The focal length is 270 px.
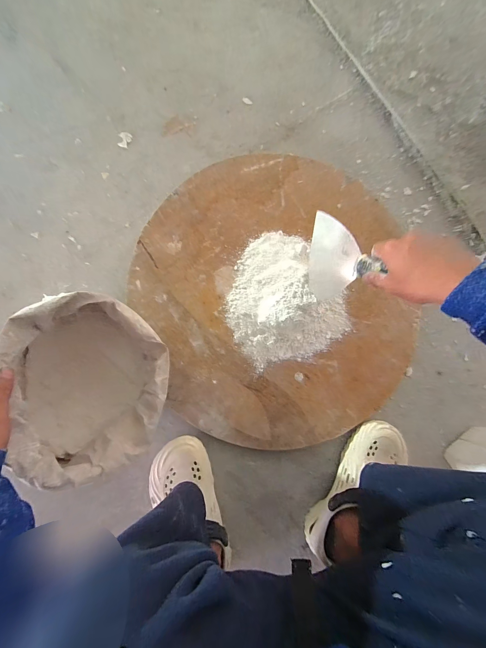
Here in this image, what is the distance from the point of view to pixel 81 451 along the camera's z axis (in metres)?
0.399

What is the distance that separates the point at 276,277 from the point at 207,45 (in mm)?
562

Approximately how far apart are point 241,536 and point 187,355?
1.195 feet

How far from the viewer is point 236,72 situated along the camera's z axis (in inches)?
23.35

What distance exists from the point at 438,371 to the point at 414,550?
0.375 metres

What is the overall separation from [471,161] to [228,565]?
3.185 feet

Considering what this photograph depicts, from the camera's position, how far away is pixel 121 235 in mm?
562

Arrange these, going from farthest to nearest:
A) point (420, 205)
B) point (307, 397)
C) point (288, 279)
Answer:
point (420, 205)
point (307, 397)
point (288, 279)

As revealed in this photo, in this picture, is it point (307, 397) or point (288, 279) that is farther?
point (307, 397)

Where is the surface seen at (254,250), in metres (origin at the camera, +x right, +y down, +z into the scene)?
(0.023, -0.147, 0.538)

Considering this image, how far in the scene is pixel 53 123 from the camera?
579 millimetres

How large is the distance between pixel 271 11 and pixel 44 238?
0.711m

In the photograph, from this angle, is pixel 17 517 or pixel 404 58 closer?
pixel 17 517

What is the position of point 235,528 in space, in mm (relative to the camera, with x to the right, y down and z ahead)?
(-15, 398, 523)

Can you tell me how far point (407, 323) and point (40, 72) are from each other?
943 mm

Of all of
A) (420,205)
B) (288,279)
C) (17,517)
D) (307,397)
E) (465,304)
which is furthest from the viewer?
(420,205)

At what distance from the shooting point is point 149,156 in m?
0.579

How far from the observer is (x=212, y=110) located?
1.933ft

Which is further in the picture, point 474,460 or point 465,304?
point 474,460

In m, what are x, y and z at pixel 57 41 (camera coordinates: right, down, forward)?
(-0.404, -0.614, 0.586)

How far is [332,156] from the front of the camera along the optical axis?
0.594 meters

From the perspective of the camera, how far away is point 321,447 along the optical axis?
543mm

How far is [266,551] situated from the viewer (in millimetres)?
510
